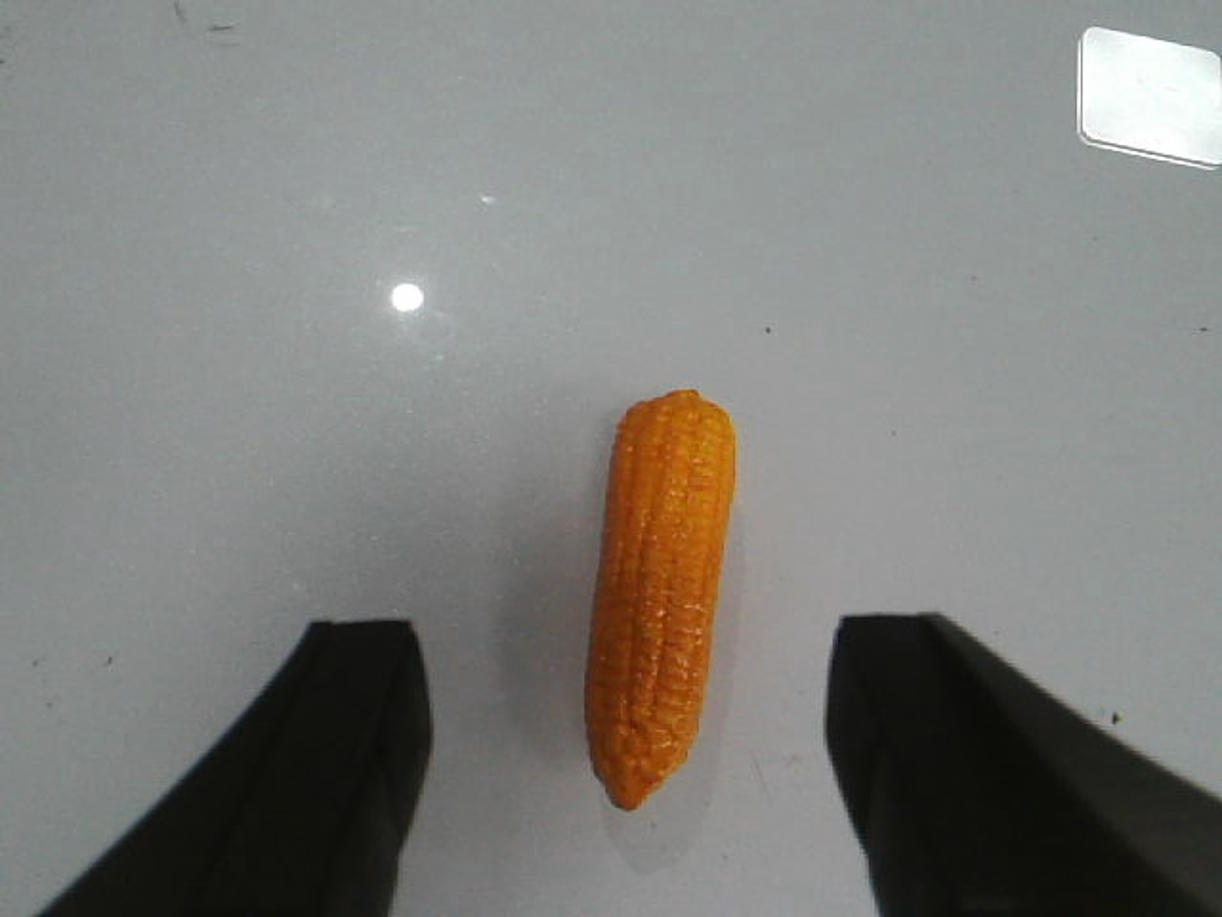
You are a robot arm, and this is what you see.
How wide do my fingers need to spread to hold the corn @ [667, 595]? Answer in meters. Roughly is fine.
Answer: 0.04 m
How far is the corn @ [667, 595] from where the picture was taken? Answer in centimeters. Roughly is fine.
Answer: 30 cm
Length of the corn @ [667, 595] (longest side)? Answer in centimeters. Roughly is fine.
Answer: 14 cm
